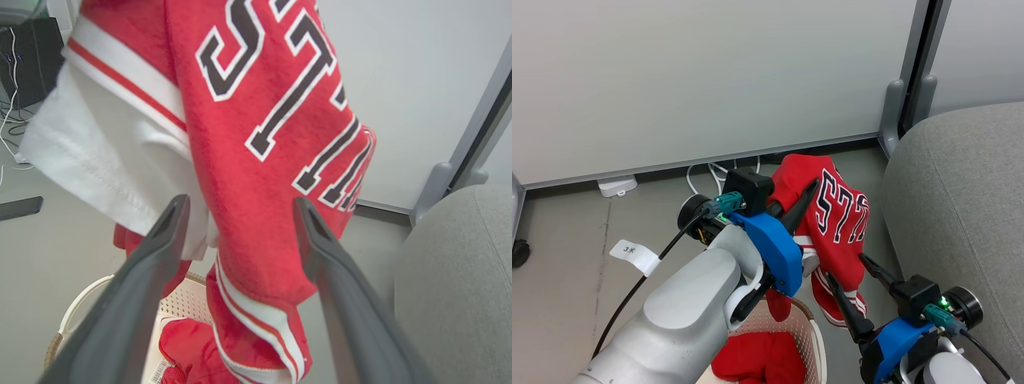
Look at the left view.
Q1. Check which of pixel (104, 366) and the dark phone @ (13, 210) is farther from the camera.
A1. The dark phone @ (13, 210).

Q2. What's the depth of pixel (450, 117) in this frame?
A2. 58.3 cm.

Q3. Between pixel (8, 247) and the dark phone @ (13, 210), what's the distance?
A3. 16.9 cm.

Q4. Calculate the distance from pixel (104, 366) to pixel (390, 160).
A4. 74.3 cm.

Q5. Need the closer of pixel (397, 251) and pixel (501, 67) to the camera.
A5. Pixel (501, 67).

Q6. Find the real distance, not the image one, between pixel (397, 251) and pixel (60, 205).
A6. 103.7 cm.

